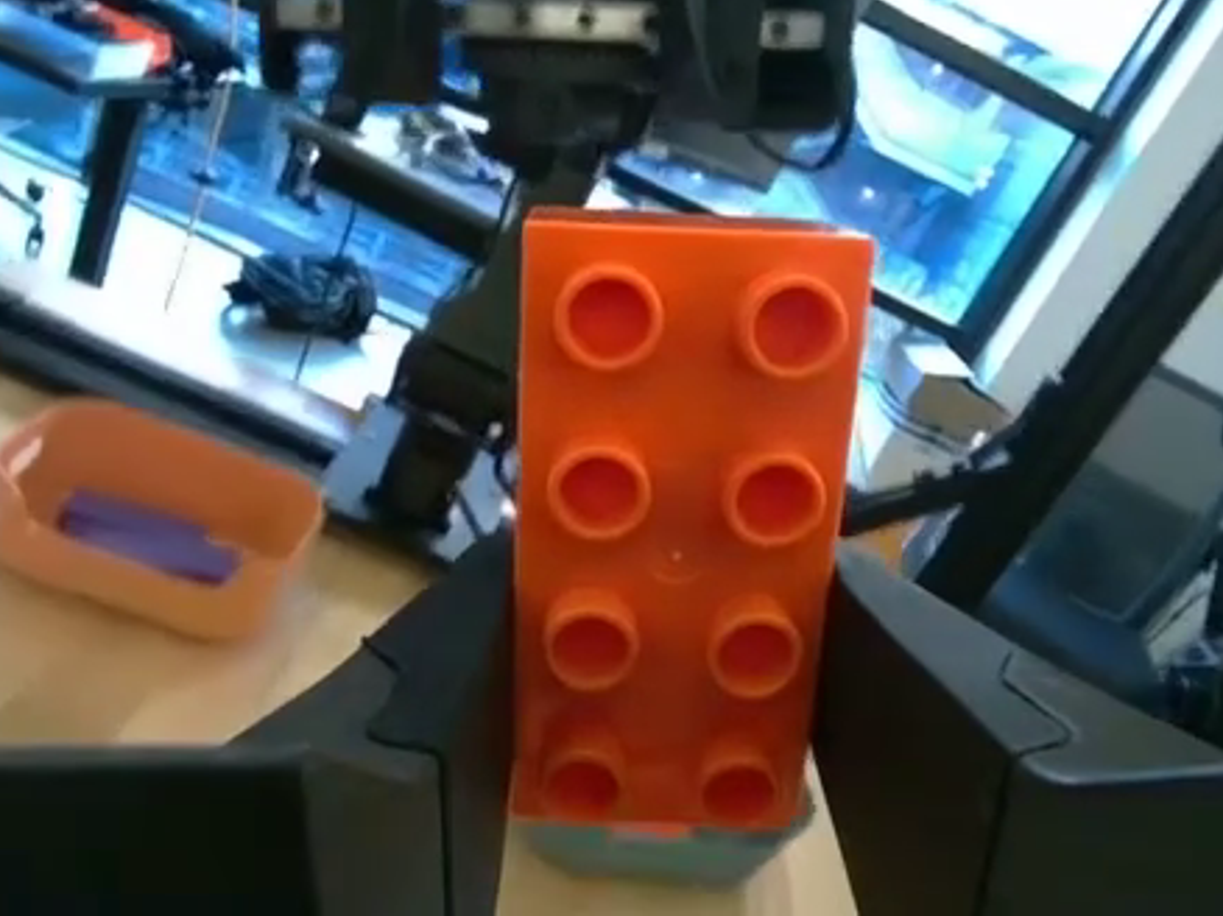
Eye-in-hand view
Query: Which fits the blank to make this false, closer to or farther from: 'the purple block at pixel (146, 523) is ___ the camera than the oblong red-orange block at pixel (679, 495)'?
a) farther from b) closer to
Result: b)
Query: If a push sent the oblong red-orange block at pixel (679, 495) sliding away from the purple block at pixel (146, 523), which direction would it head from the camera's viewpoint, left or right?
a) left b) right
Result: b)
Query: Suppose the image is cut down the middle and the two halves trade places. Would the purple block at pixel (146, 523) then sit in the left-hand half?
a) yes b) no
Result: b)
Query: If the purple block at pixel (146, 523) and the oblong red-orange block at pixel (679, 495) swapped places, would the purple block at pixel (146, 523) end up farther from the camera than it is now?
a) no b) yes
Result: a)
